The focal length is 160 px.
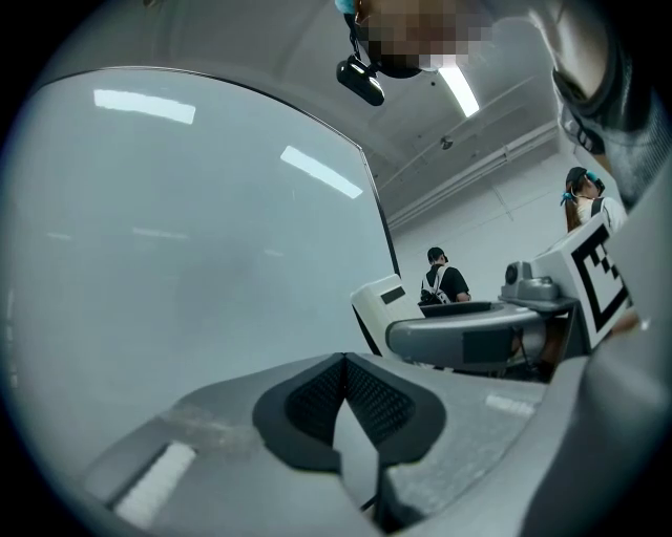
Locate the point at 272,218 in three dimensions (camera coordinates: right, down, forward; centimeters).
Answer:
(-8.1, -6.4, 18.2)

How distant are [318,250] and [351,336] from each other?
124mm

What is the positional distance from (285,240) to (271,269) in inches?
1.64

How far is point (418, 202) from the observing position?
8.366 feet

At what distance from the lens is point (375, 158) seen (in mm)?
2492

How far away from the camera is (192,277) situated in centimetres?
11.1

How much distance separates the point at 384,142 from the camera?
2.182 metres

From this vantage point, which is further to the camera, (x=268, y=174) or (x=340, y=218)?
(x=340, y=218)

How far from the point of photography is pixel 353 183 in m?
0.347

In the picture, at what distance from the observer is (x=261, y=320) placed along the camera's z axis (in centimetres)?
14.0

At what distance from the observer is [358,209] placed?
0.319 meters

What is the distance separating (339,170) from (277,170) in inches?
6.73

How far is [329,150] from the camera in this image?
13.28 inches

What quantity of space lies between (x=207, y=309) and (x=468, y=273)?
9.384 feet

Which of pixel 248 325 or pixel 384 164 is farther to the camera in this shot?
pixel 384 164

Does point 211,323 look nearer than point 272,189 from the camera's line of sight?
Yes

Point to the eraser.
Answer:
(376, 308)

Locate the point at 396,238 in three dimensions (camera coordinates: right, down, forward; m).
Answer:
(1.196, -0.650, 3.128)
